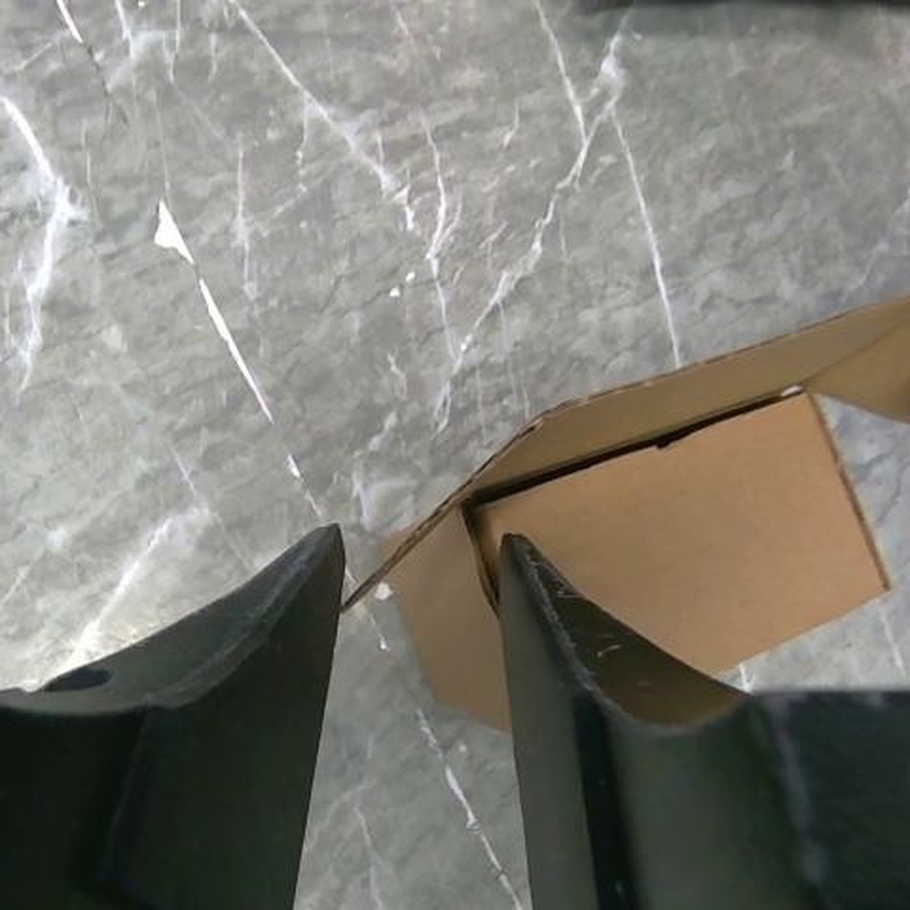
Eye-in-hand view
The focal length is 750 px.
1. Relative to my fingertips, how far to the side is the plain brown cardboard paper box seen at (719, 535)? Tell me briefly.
Close to 7.5 centimetres right.
